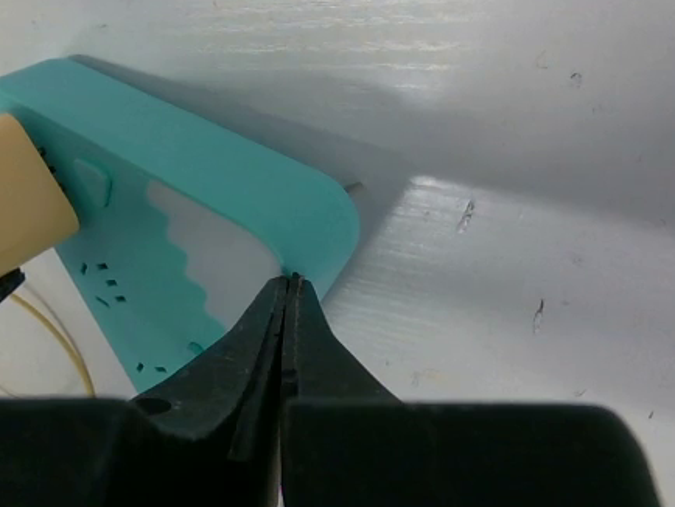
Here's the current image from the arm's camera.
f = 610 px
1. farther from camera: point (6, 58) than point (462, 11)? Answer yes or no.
Yes
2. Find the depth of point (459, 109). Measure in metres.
Around 0.161 metres
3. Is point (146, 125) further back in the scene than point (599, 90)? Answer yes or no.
Yes
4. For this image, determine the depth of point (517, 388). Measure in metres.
Around 0.196 metres
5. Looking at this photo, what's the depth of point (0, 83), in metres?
Around 0.180 metres
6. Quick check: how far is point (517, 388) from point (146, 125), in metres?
Around 0.138 metres
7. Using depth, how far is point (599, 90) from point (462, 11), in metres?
Around 0.038 metres
